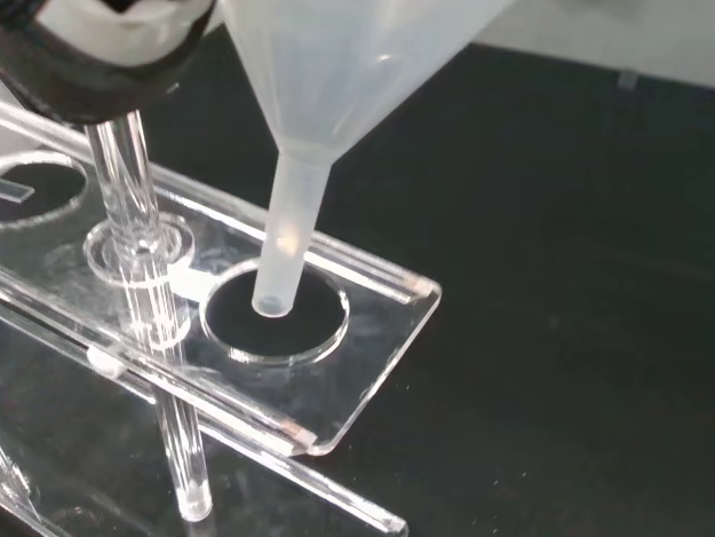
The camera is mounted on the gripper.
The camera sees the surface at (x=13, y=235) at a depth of 251 millimeters.
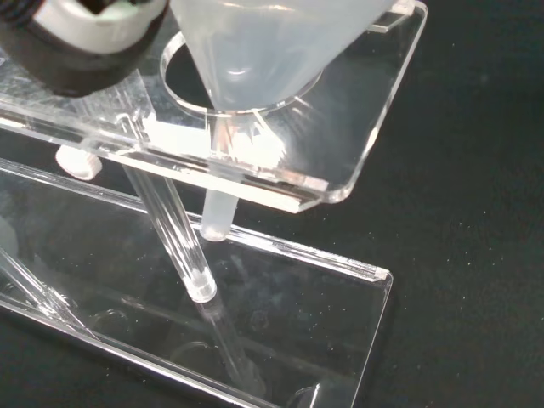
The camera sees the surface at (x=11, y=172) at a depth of 384 millimeters.
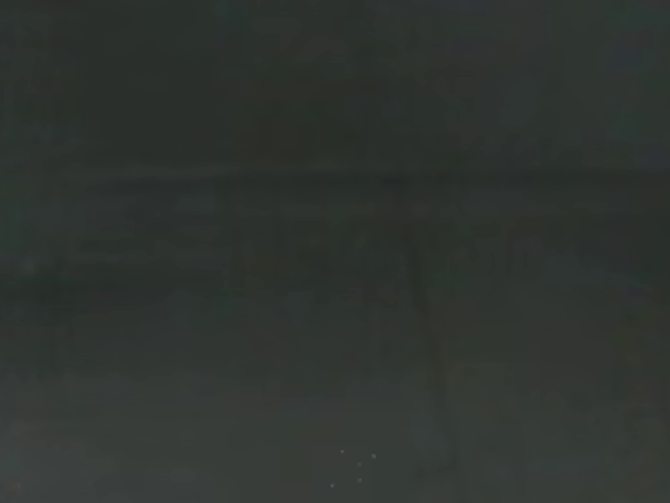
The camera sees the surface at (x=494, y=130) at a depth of 862 millimeters.
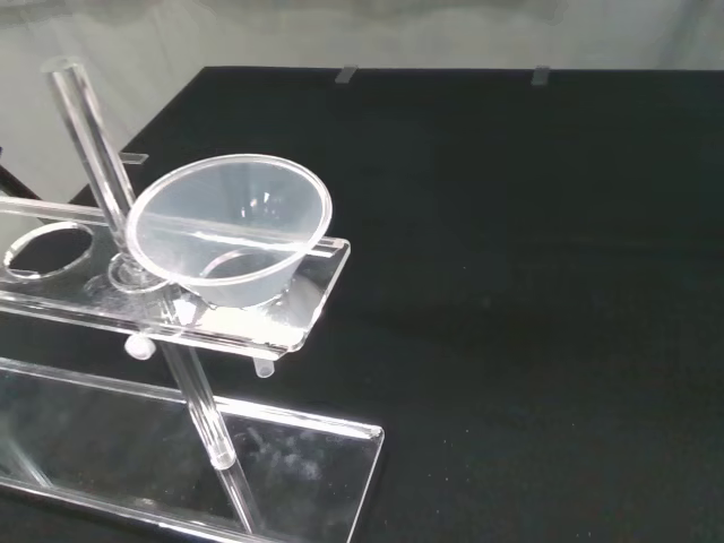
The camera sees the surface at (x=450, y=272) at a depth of 586 millimeters.
